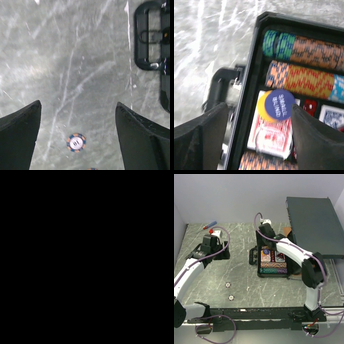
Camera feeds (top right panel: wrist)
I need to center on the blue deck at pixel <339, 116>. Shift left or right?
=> Right.
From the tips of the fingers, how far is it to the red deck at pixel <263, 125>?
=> 11.5 centimeters.
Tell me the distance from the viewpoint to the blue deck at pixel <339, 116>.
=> 25.3 centimeters.
